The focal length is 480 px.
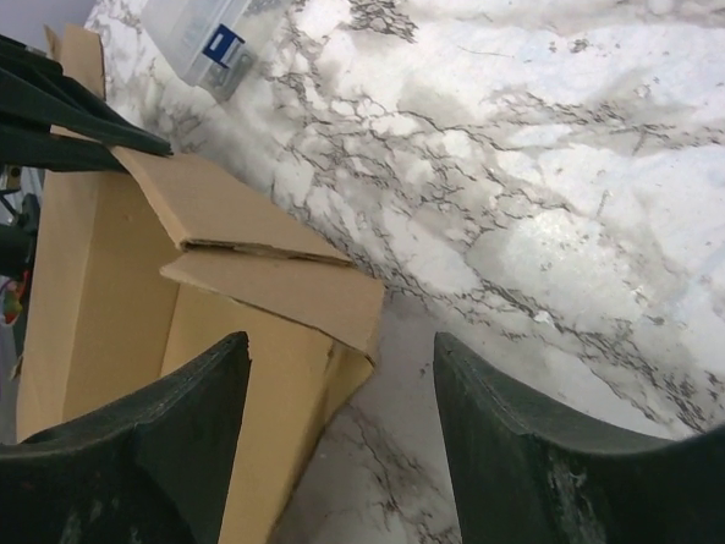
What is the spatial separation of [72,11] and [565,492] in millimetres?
874

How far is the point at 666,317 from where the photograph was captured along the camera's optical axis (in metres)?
0.191

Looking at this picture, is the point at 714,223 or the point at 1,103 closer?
the point at 714,223

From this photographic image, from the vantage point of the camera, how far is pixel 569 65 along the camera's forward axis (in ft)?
0.777

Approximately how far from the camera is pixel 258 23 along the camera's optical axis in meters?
0.404

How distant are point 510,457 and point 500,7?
271 millimetres

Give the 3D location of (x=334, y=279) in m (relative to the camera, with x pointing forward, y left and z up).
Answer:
(0.161, 0.009, -0.003)

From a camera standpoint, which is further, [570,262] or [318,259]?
[570,262]

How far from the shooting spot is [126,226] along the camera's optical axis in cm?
30.3

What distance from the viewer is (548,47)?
0.245m

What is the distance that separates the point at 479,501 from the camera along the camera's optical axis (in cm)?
8.1

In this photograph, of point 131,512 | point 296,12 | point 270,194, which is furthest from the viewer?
point 296,12

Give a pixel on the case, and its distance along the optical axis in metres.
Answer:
(196,21), 0.380 metres

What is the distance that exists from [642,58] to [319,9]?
0.778ft

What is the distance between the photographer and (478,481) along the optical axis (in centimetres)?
8.5

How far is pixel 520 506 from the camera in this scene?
63 millimetres

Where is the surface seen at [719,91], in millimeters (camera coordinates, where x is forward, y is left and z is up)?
(197, -146, 74)

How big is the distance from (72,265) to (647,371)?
343 millimetres
